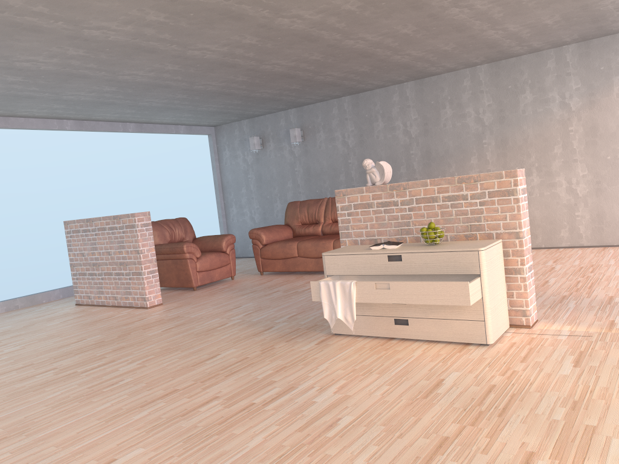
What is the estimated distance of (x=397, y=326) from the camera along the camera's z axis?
3610 mm

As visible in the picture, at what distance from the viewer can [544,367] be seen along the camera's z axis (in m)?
2.84

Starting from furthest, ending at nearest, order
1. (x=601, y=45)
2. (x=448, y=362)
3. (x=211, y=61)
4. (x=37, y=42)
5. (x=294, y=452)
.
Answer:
(x=601, y=45), (x=211, y=61), (x=37, y=42), (x=448, y=362), (x=294, y=452)

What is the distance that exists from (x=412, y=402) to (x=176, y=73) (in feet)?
14.4

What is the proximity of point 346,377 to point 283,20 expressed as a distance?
290 cm

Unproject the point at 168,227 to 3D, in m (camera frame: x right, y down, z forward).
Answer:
(-1.91, -0.06, 7.27)

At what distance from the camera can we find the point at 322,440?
2301mm

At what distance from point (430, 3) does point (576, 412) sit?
3.34 meters

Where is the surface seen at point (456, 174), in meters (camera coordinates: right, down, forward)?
(2.03, -0.80, 7.44)

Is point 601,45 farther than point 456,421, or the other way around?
point 601,45

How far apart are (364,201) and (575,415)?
7.42ft

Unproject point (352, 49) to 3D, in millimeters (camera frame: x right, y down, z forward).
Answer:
(444, -1877, 5504)

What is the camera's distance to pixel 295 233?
7731mm

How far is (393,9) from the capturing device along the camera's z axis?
4388mm

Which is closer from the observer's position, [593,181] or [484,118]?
[593,181]

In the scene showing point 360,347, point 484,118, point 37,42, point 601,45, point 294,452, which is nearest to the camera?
point 294,452

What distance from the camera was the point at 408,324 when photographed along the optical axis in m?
3.59

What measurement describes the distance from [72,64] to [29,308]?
3484 mm

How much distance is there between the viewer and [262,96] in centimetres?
754

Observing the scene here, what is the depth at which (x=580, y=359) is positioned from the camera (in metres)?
2.90

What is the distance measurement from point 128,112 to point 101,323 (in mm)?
3408

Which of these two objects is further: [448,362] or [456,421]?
[448,362]

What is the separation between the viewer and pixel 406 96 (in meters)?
7.71
